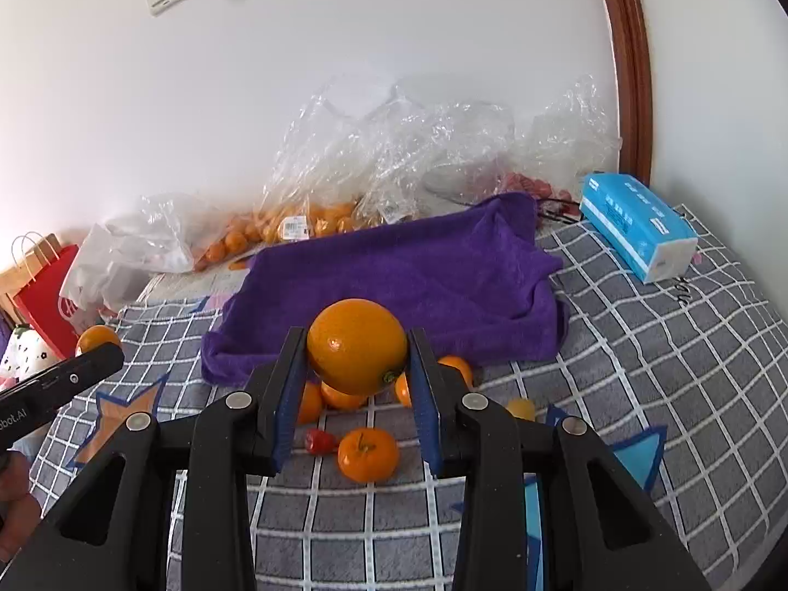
(1) Tell me the width of the round orange at x=357, y=347 in the real world.
Solution: Close to 3.3 cm.
(2) the round orange at x=357, y=347 vs the blue tissue pack at x=644, y=232, which is further away
Solution: Probably the blue tissue pack.
